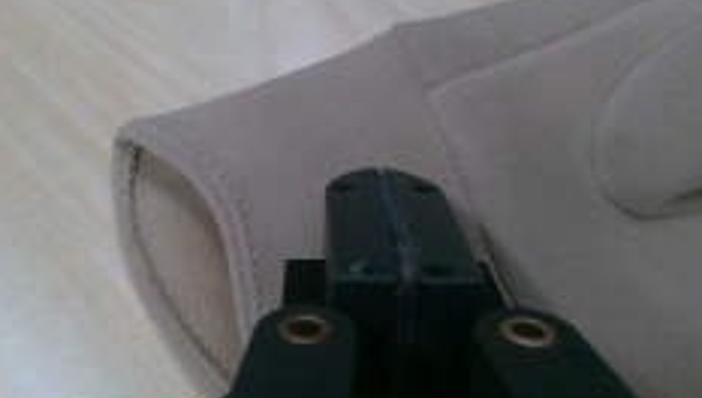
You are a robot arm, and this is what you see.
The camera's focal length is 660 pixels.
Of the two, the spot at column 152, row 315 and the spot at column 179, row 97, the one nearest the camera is the spot at column 152, row 315.
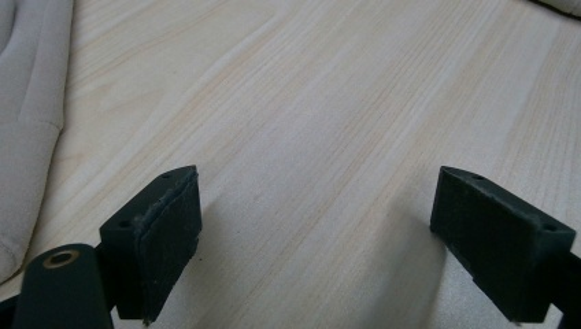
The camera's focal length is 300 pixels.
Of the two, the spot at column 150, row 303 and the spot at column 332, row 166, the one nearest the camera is the spot at column 150, row 303.
